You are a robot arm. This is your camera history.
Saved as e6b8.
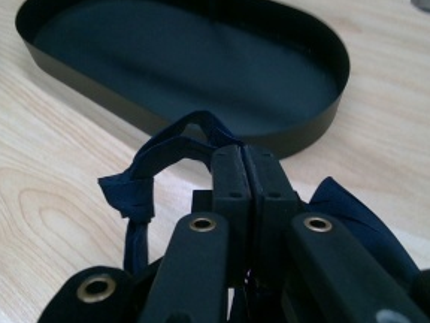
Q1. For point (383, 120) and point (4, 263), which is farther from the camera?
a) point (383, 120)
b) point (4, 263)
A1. a)

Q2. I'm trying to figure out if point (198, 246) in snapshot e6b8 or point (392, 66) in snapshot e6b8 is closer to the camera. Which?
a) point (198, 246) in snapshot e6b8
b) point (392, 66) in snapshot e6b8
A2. a)

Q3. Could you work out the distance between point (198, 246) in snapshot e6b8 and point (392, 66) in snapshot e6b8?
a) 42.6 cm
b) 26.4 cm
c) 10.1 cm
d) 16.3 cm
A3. b)

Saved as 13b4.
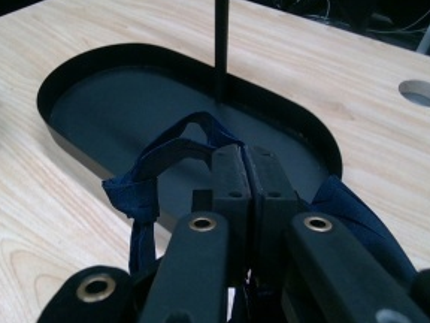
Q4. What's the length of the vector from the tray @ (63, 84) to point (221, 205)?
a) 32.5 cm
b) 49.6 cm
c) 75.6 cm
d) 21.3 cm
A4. a)

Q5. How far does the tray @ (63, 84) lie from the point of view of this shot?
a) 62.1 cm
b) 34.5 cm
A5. b)

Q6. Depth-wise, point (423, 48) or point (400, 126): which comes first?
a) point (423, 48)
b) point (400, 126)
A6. b)

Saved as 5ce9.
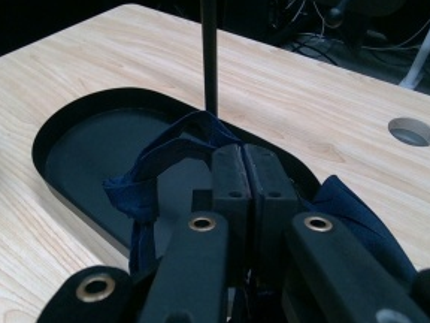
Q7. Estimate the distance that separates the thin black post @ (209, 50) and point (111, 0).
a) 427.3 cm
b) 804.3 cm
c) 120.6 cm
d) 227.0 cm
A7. c)

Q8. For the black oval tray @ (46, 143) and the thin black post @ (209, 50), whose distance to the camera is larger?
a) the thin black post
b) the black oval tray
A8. b)

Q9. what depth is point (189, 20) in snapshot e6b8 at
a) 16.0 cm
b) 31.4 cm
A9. b)

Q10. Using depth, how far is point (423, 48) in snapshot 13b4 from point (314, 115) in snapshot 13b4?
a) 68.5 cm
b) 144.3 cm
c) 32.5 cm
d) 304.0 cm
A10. b)

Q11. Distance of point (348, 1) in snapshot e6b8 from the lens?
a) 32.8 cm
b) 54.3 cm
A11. a)

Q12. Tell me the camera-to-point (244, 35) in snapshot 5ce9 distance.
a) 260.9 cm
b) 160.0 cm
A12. b)

